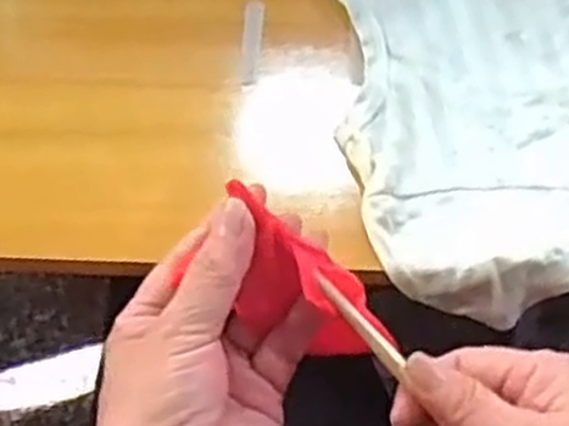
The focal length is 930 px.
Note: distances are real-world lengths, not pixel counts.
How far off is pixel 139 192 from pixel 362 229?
11.4 cm

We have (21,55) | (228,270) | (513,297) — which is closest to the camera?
(228,270)

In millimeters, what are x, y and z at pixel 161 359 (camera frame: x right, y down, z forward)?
(-44, 53, 335)

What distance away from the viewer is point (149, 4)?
0.565 m

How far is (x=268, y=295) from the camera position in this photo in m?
0.374

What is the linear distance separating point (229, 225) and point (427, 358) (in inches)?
3.67

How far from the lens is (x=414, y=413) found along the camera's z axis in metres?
0.362

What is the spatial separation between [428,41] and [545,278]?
15.2 cm

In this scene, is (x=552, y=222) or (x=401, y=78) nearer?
(x=552, y=222)

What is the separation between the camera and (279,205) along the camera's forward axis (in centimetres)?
46.0

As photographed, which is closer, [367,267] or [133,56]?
[367,267]

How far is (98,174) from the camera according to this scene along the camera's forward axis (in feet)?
1.558

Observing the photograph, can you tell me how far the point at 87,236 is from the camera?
451 millimetres

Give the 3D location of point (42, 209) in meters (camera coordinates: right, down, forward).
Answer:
(-0.120, -0.001, 0.461)

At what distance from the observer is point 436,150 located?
469 millimetres

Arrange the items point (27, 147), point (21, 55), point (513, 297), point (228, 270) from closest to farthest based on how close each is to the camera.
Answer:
point (228, 270)
point (513, 297)
point (27, 147)
point (21, 55)

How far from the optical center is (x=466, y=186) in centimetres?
46.0

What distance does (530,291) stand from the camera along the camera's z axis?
0.434 metres

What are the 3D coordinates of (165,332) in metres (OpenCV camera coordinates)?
(-0.044, 0.044, 0.342)

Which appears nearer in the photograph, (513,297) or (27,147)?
(513,297)

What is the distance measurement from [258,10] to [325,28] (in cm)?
3.9

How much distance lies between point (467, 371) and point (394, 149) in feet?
0.454

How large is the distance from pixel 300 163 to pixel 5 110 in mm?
167
